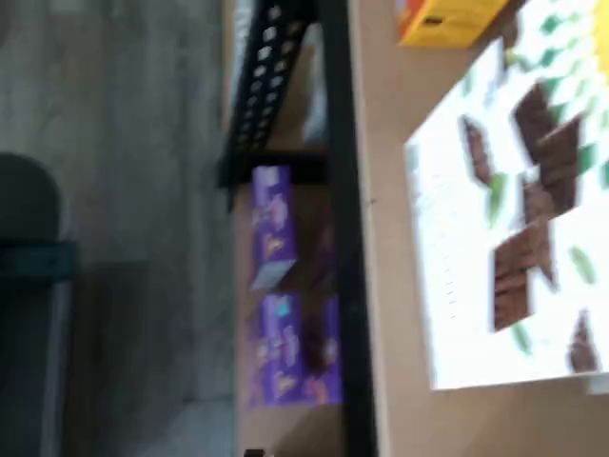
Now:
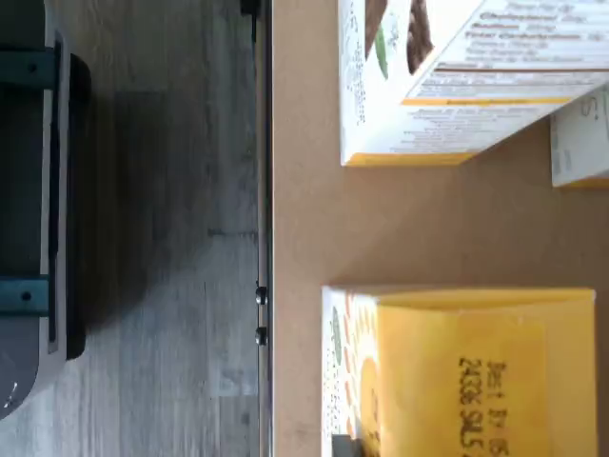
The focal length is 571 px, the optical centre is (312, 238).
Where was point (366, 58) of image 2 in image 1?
[497, 330]
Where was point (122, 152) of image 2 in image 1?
[97, 322]
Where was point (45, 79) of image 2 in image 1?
[62, 271]
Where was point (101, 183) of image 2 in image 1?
[74, 353]
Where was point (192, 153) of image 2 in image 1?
[168, 320]
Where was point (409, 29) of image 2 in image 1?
[572, 346]
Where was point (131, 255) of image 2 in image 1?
[102, 429]
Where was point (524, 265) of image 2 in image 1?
out of view
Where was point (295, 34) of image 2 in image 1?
[389, 283]
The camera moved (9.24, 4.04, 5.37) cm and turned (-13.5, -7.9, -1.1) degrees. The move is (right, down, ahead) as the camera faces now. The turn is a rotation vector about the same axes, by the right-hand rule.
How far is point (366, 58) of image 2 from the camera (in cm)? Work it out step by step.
In image 1: (497, 330)
Lens distortion: small
Corrected for the turn = (497, 330) rotated by (13.5, 7.9, 1.1) degrees = (586, 200)
Parallax in x = 586 − 366 = 220 px
Pixels from centre = 586 − 312 = 274 px
Depth = (focal length × move right − pixels from centre × move ahead) ÷ parallax = (571 × 9.24 − 274 × 5.37) ÷ 220 = (5276.04 − 1471.38) ÷ 220 = 3804.66 ÷ 220 = 17.3 cm
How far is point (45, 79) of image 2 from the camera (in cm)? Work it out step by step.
In image 1: (62, 271)
Lens distortion: small
Corrected for the turn = (62, 271) rotated by (13.5, 7.9, 1.1) degrees = (149, 133)
Parallax in x = 149 − 45 = 104 px
Pixels from centre = 149 − 312 = -163 px
Depth = (focal length × move right − pixels from centre × move ahead) ÷ parallax = (571 × 9.24 − (-163) × 5.37) ÷ 104 = (5276.04 − (-875.31)) ÷ 104 = 6151.35 ÷ 104 = 59.1 cm
